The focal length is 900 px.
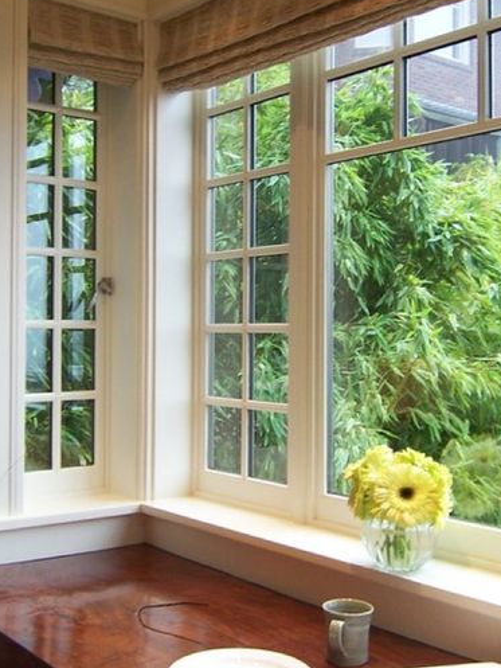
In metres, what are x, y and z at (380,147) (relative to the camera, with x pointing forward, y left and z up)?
(2.09, -0.30, 0.43)

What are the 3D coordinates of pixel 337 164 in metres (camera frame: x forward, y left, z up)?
(2.23, -0.22, 0.42)

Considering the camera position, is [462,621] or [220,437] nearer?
[462,621]

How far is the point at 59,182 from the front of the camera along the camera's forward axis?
260 cm

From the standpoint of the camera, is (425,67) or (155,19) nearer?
(425,67)

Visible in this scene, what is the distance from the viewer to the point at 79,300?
265 centimetres

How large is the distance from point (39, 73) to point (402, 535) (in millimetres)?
1655

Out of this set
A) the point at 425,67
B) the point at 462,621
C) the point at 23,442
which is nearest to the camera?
the point at 462,621

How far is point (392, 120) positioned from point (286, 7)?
399 mm

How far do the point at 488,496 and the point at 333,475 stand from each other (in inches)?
18.3

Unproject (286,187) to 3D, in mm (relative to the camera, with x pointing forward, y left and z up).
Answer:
(2379, -96, 387)

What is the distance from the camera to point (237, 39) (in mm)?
2343

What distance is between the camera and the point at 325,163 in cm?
224

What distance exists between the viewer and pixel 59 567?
235 centimetres

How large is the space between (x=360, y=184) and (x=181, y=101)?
2.51ft

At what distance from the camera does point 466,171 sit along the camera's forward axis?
6.32 ft

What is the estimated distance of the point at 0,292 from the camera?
2351 millimetres

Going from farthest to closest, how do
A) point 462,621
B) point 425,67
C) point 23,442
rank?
point 23,442 → point 425,67 → point 462,621

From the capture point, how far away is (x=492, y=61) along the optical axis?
6.14ft

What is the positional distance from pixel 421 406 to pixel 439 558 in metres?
0.33

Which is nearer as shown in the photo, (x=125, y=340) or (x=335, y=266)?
(x=335, y=266)

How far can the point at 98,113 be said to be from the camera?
8.90 feet

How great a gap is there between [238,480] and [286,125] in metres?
0.97
